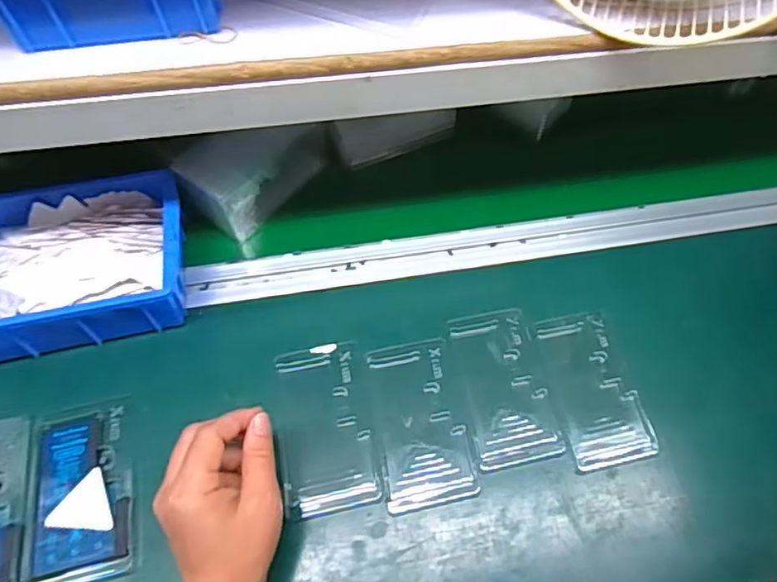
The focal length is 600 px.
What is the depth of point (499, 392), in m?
0.49
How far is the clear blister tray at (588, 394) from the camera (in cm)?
50.4
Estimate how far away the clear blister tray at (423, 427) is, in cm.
47.8
